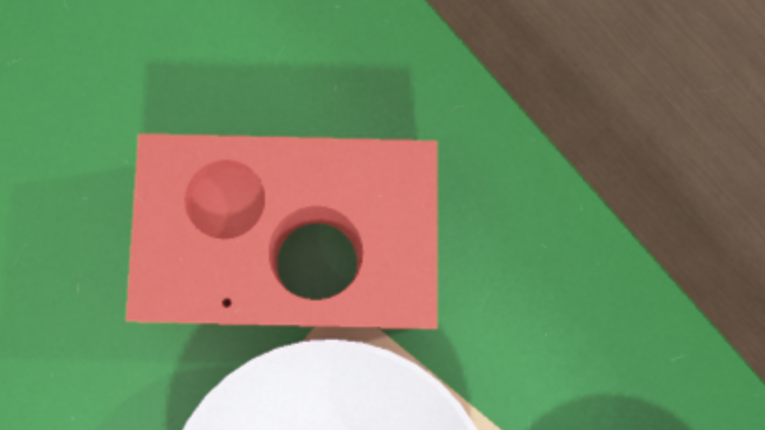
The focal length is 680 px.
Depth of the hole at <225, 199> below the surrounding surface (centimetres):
1.4
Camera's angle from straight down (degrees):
10
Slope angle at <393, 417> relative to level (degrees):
38
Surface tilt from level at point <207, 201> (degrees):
0
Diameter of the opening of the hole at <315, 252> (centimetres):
4.4
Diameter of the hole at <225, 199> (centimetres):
3.7
